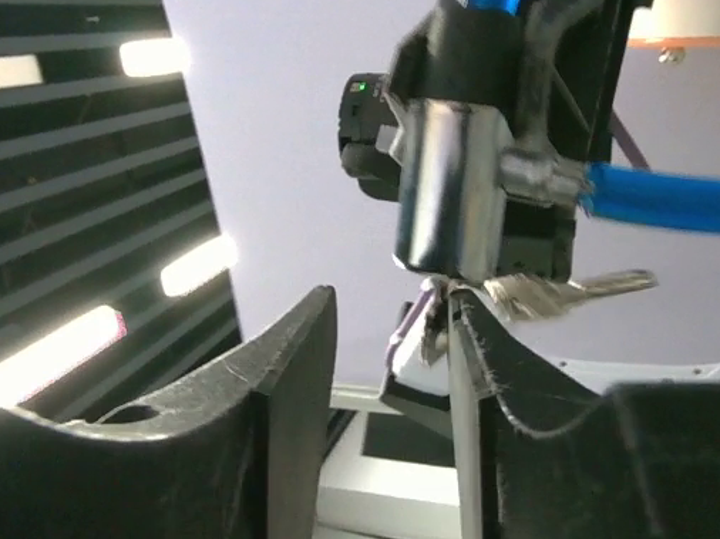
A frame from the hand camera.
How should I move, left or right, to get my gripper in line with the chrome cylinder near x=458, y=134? right
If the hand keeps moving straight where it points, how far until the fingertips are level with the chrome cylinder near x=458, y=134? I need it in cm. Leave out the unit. 1.8
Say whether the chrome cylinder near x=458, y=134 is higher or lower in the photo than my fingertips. higher
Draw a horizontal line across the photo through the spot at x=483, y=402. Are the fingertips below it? no
